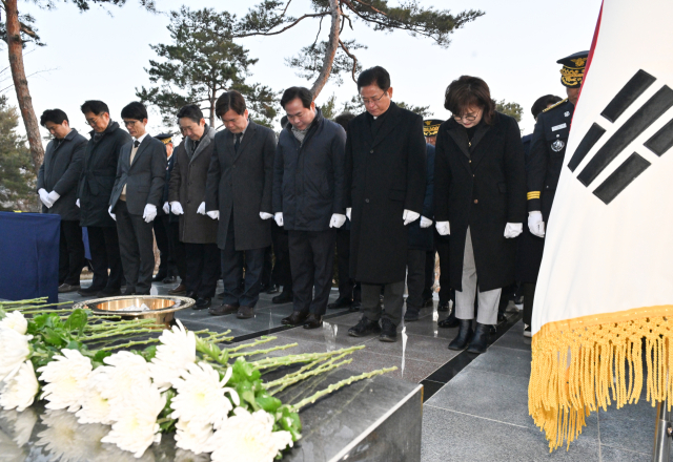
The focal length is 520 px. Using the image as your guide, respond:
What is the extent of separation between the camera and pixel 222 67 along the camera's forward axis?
16828 mm

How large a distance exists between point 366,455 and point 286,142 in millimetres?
3691

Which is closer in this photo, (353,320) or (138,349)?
(138,349)

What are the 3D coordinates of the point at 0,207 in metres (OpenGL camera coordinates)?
(-16.23, 1.14, -25.03)

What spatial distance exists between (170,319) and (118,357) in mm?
1633

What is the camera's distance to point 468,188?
3.54 meters

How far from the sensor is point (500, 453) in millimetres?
2039

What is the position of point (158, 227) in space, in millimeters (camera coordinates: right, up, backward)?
(-2443, 50, -7102)

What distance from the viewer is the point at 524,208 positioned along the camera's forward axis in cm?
348

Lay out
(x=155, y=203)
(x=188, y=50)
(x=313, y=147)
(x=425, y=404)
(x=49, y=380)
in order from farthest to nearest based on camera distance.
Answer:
1. (x=188, y=50)
2. (x=155, y=203)
3. (x=313, y=147)
4. (x=425, y=404)
5. (x=49, y=380)

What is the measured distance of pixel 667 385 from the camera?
1.28 metres

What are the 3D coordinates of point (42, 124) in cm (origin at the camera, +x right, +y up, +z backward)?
(-360, 131, -635)

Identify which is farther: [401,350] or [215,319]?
[215,319]

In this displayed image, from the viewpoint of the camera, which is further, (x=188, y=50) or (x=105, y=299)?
(x=188, y=50)

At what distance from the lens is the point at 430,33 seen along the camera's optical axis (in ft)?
43.0

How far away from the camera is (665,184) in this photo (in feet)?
4.20

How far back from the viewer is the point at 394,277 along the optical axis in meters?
3.86

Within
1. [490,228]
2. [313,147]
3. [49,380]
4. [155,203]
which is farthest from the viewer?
[155,203]

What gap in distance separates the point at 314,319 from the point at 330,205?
973 mm

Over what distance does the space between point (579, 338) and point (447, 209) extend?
96.8 inches

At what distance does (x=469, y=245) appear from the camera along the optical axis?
141 inches

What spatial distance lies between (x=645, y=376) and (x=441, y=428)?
5.88 ft

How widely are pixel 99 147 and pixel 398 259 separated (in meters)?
3.95
